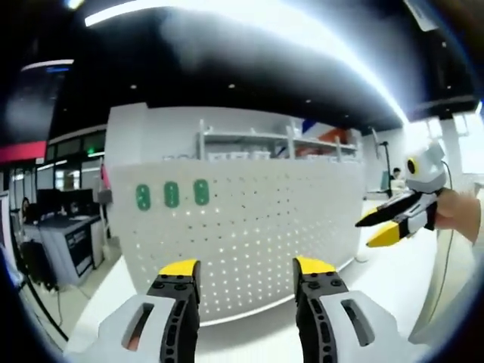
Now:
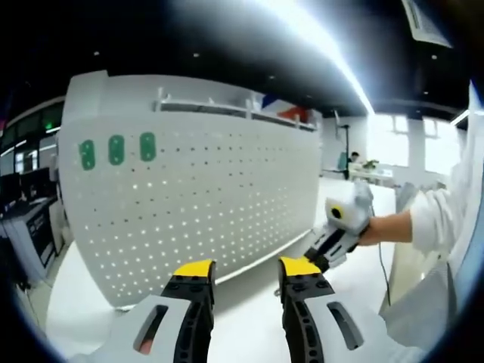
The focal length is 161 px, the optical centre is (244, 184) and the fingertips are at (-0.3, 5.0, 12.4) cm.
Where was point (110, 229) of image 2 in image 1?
[162, 260]
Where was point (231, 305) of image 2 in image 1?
[271, 332]
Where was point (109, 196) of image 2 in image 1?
[163, 233]
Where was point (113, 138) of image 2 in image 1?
[168, 184]
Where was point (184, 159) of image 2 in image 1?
[235, 202]
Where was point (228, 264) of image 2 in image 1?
[272, 287]
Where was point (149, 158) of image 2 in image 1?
[203, 202]
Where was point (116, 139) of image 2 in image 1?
[171, 185]
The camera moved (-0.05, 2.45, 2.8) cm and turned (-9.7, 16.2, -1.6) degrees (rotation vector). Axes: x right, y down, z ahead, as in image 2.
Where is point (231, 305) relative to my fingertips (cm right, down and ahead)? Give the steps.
Same point in image 1: (271, 332)
Lens distortion: too large to triangulate
Depth by eye ≈ 26.5 cm
Right of the camera ≈ -2.8 cm
Down from the camera ≈ 25.3 cm
Offset = (right, down, depth) - fingertips = (-2.8, 25.3, 26.5) - (-0.3, 5.0, 12.4) = (-2.5, 20.3, 14.1) cm
Between the fingers? no
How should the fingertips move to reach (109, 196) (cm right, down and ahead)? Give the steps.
Same point in image 1: (163, 233)
Lens distortion: too large to triangulate
Depth by eye ≈ 18.1 cm
Right of the camera ≈ -20.6 cm
Down from the camera ≈ 1.8 cm
Offset = (right, down, depth) - fingertips = (-20.6, 1.8, 18.1) - (-0.3, 5.0, 12.4) = (-20.3, -3.2, 5.7) cm
Between the fingers? no
